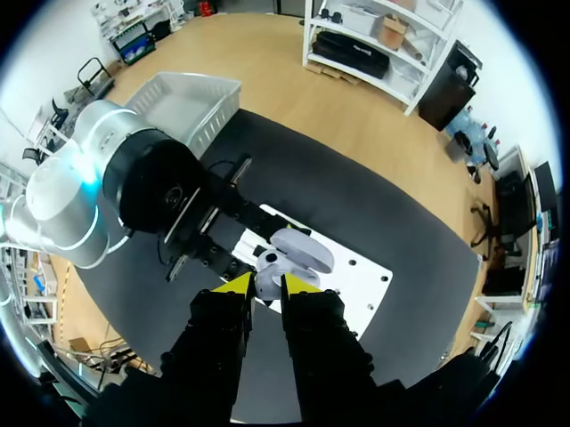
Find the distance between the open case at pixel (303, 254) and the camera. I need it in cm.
Approximately 12.2 cm.
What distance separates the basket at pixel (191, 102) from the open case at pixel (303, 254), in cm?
I get 53.7 cm.
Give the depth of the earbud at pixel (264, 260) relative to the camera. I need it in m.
It's roughly 0.133 m from the lens.
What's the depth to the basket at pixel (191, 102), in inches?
17.7 in.
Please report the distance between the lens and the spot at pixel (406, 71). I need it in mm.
About 1058 mm.
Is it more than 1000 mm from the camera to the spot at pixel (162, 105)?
No
